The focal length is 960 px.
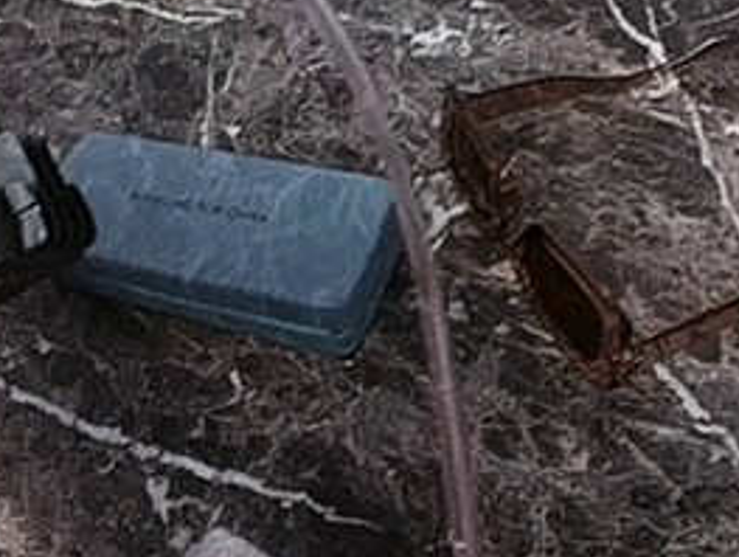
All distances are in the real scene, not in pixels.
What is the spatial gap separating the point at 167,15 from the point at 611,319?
0.341 meters

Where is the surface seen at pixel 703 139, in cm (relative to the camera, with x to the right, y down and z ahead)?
(14.9, -6.2, 41.0)

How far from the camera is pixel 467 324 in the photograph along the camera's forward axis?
0.376 m

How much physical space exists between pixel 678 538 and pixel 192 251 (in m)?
0.212

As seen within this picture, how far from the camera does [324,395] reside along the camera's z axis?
0.369 m

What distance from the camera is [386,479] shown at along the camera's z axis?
0.343 meters

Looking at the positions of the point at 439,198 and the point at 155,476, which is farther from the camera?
the point at 439,198

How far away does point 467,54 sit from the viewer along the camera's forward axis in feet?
1.541

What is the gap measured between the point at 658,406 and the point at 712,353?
0.102ft

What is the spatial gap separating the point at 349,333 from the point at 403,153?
10.8 cm

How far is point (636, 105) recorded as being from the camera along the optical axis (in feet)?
1.408

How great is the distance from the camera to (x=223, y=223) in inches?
15.13

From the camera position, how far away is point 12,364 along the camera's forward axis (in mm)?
406

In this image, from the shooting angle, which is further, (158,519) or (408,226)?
(408,226)

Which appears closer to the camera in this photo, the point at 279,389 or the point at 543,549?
the point at 543,549

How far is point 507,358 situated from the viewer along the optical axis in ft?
1.193

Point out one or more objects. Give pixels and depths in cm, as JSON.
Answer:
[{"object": "shut blue-grey case", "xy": [217, 237], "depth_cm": 38.0}, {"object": "brown-lensed sunglasses", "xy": [571, 302], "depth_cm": 35.0}]

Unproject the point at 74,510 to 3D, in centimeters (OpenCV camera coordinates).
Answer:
(-11.6, 9.0, 35.9)
